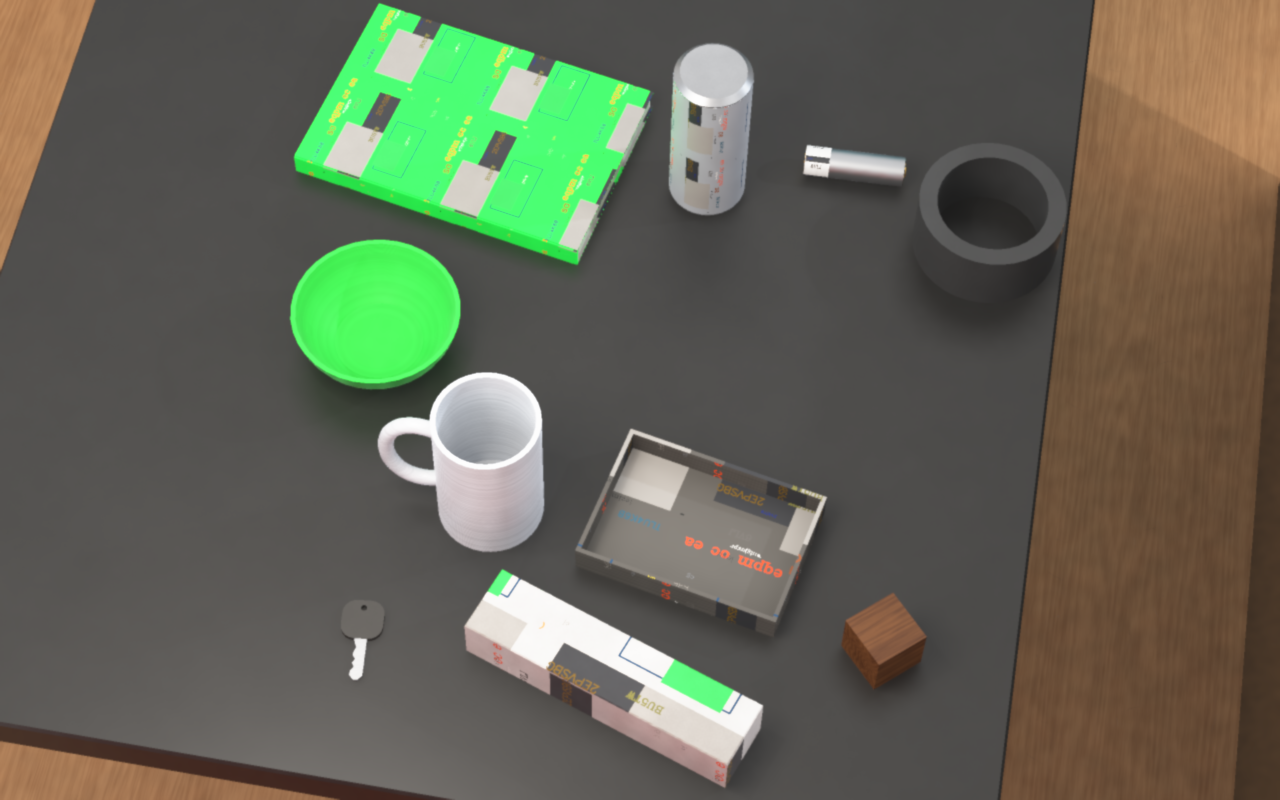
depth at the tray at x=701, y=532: 1.82 meters.
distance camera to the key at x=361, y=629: 1.78 meters.
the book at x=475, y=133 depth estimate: 1.96 meters.
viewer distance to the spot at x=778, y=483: 1.82 meters.
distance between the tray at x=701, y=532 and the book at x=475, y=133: 0.35 meters.
